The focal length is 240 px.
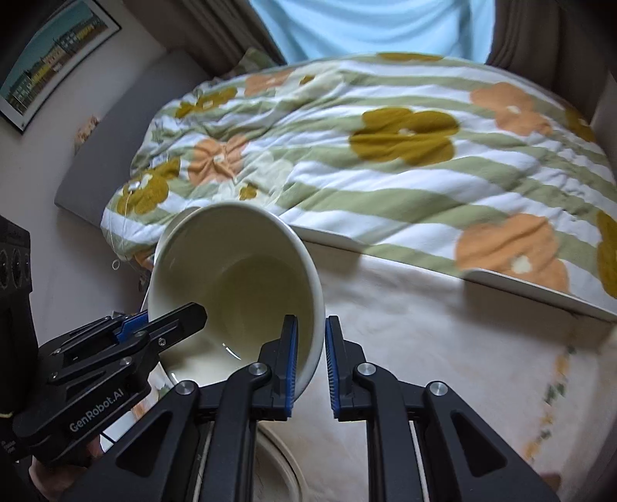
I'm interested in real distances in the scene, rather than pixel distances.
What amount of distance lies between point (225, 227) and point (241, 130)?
77.2cm

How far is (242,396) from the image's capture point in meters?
0.06

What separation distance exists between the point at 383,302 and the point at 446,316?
63 mm

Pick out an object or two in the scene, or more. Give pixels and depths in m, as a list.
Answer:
- plate (282, 460): 0.157 m

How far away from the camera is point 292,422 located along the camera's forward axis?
0.655 ft

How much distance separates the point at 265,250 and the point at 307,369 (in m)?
0.08

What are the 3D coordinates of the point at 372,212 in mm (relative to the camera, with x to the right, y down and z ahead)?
(121, -97, 434)

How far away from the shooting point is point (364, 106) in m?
0.57

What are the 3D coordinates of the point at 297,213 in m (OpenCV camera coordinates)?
(-0.027, -0.108, 0.510)

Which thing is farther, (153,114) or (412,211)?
(153,114)

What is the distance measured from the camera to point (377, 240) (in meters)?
0.43

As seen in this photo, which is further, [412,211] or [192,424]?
[412,211]

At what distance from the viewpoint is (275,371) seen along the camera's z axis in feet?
0.24

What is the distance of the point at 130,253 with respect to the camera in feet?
2.12

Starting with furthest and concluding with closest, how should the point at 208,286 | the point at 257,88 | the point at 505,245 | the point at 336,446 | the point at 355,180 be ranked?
1. the point at 257,88
2. the point at 355,180
3. the point at 505,245
4. the point at 336,446
5. the point at 208,286

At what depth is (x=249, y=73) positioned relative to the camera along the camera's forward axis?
922 mm

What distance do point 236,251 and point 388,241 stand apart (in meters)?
0.34

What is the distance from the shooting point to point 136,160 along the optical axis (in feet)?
2.48
